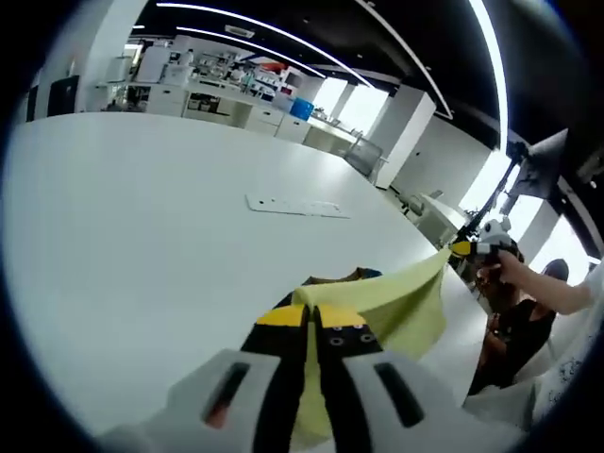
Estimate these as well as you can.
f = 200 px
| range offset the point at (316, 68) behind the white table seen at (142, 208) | 5.35 m |
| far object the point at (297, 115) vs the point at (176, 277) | the point at (297, 115) |
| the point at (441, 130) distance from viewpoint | 3.84 m |
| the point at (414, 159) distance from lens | 4.45 m |
